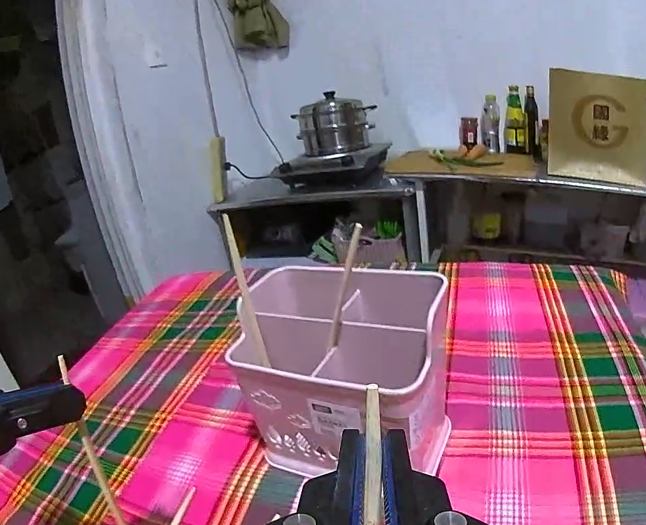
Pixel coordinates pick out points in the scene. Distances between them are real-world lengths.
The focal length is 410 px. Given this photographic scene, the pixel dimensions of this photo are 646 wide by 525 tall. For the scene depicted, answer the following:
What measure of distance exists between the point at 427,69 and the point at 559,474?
4.819ft

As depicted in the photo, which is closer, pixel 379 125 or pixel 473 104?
pixel 473 104

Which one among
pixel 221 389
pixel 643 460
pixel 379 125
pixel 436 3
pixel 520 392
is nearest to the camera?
pixel 643 460

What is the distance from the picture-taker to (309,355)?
29.9 centimetres

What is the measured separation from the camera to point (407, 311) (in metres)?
0.30

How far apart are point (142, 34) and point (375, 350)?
1.32 metres

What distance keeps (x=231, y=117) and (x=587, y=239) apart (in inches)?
54.09

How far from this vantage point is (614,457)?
23.4 centimetres

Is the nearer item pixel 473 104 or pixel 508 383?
pixel 508 383

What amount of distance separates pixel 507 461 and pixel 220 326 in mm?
411

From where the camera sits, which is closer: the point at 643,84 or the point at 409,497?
the point at 409,497

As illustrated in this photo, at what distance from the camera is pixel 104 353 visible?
1.820ft

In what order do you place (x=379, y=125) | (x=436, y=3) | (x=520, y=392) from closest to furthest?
(x=520, y=392) → (x=436, y=3) → (x=379, y=125)

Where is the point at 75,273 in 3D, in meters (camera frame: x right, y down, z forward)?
(-1.661, -0.001, 2.403)

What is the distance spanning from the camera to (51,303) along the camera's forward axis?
107.69 inches

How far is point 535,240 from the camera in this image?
4.393 ft

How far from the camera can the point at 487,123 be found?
4.427 feet

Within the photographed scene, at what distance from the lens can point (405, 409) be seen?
0.736 ft

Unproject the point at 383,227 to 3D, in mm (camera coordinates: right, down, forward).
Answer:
(183, -109, 1267)

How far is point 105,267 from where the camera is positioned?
1772 mm

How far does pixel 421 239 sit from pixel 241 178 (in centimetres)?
75.0

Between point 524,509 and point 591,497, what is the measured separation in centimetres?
5.4

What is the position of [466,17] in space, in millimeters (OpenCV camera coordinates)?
(478, -924, 1247)
